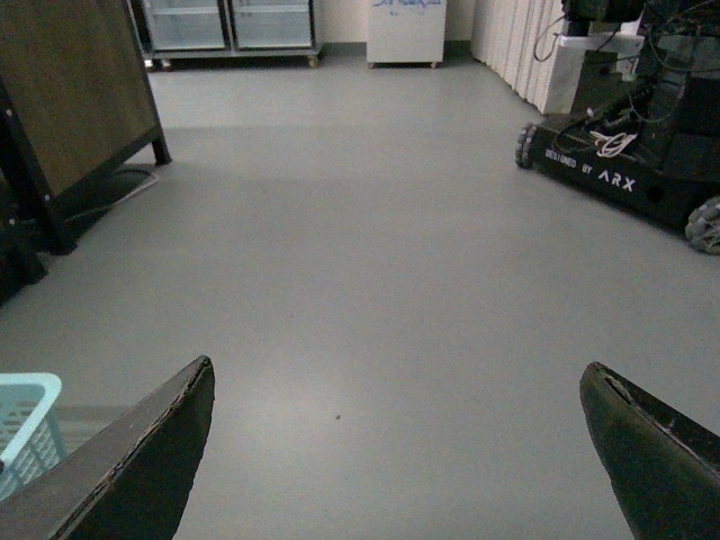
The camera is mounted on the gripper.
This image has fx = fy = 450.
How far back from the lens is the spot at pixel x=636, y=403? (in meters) 0.083 m.
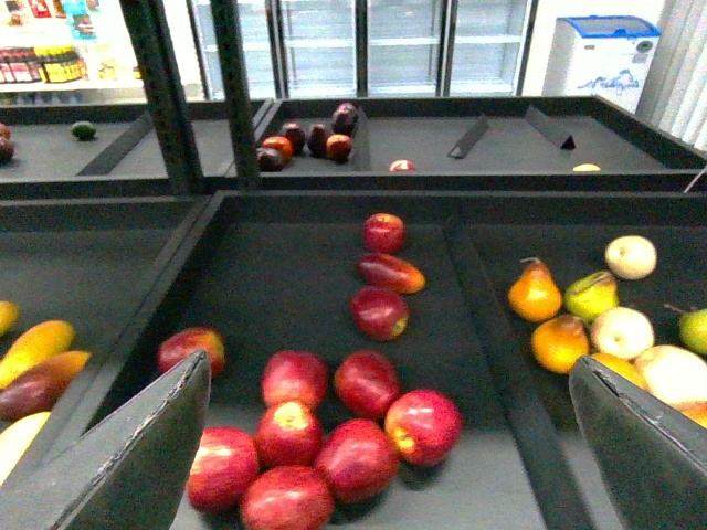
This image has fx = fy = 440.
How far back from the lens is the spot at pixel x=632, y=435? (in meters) 0.080 m.
